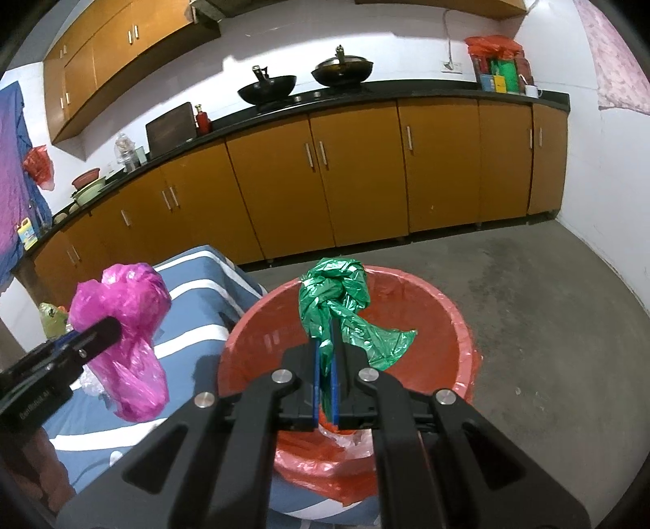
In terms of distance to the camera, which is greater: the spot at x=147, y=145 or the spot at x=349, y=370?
spot at x=147, y=145
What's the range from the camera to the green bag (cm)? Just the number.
13.9
